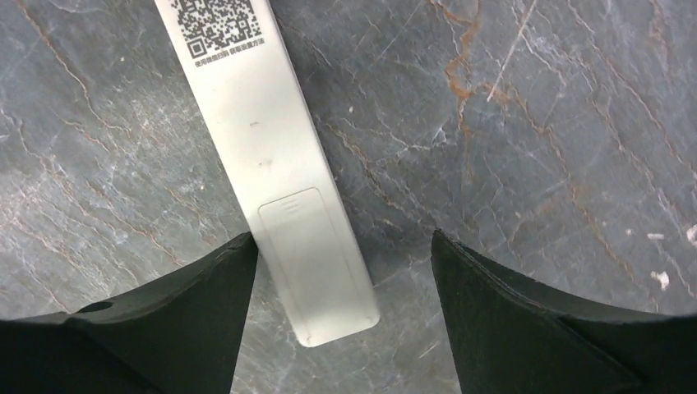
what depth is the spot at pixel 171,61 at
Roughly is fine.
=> Roughly 14 centimeters
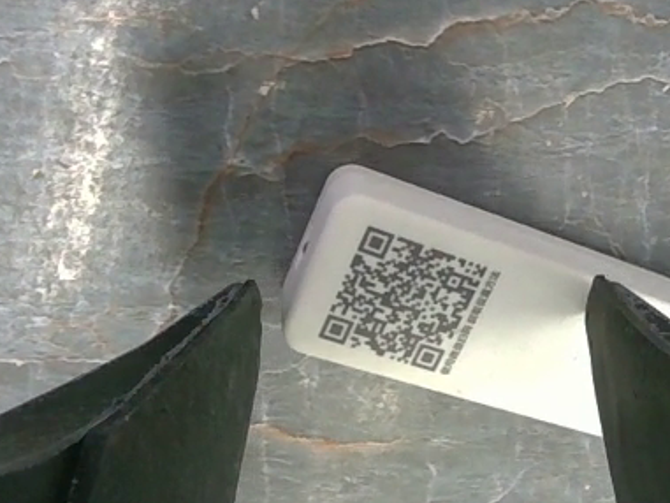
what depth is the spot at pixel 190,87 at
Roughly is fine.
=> Roughly 15 centimeters
